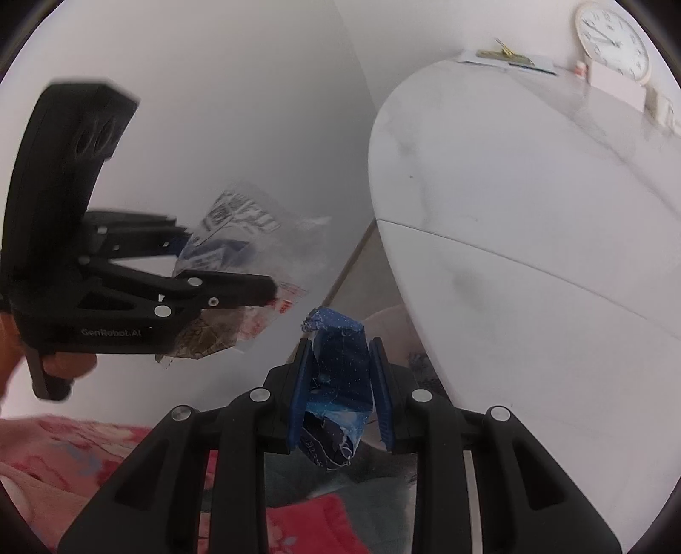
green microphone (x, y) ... Not in the image.
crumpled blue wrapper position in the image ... <338, 383>
